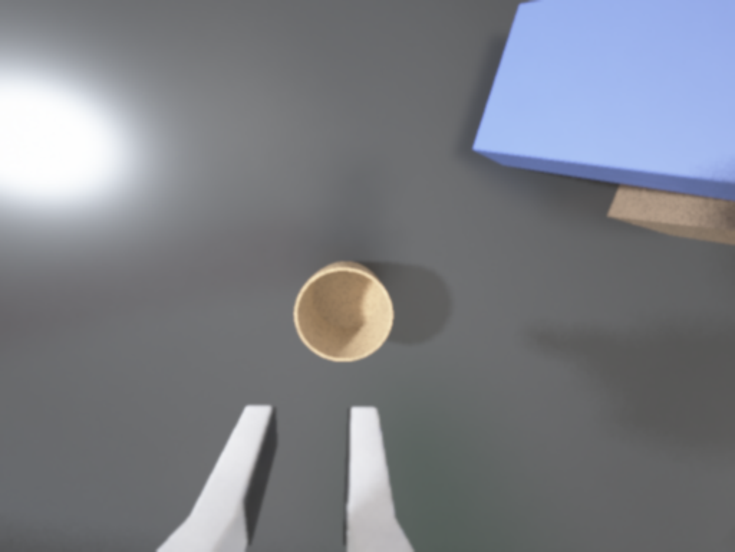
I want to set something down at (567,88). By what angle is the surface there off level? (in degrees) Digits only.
51
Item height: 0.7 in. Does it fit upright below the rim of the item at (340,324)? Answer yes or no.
yes
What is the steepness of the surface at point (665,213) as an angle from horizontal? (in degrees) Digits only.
90
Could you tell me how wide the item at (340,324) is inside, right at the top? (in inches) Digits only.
1.7
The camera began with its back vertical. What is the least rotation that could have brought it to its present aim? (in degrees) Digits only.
77
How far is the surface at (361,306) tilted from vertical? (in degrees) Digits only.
90
